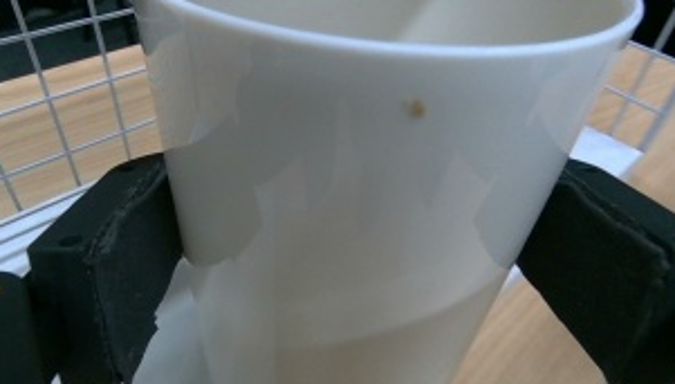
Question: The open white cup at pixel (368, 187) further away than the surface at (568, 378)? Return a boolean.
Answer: false

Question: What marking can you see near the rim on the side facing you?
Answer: A small brown spot.

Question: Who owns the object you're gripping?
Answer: I can't tell from the photo.

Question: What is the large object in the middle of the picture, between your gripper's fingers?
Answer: A white cup.

